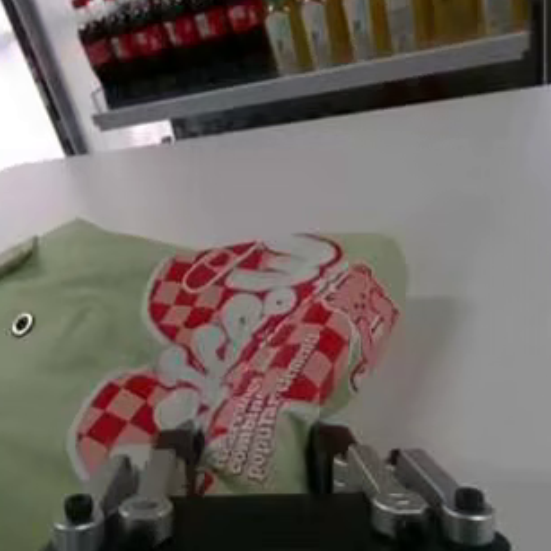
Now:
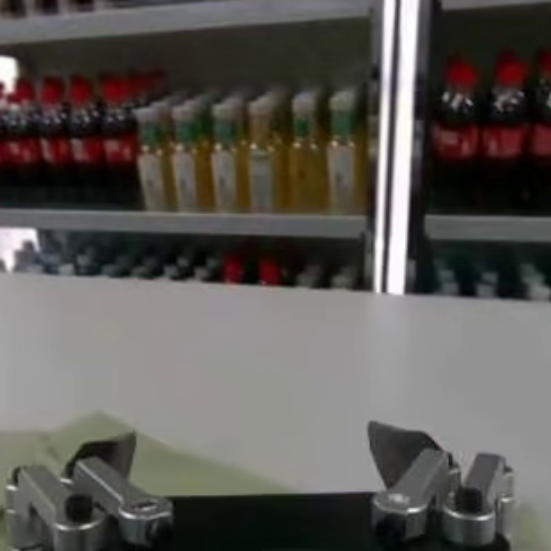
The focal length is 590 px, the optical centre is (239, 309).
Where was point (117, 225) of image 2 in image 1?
[253, 98]
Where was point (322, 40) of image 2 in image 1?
out of view
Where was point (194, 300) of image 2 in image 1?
[358, 126]
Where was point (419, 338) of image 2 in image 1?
out of view
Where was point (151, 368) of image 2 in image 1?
[330, 188]
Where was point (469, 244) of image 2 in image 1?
out of view
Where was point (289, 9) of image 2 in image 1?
out of view
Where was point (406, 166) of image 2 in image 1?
out of view
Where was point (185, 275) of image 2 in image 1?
hidden
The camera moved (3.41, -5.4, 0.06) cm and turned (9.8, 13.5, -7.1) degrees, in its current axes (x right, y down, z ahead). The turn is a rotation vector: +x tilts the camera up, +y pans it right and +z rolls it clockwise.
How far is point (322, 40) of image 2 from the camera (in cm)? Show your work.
In image 1: out of view, so can't triangulate
Depth: about 123.5 cm
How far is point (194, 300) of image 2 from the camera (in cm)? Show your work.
In image 1: (358, 126)
Lens distortion: small
Without the rotation = (358, 126) rotated by (-9.8, -13.5, 7.1) degrees = (230, 242)
Disparity in y = 242 - 300 = -58 px
Pixels from centre = 242 - 309 = -67 px
Depth = (focal length * move down - pixels from centre * move ahead) / disparity = (590 * (-5.4) - (-67) * 0.06) / (-58) = (-3186 - (-4.02)) / (-58) = -3181.98 / (-58) = 54.9 cm
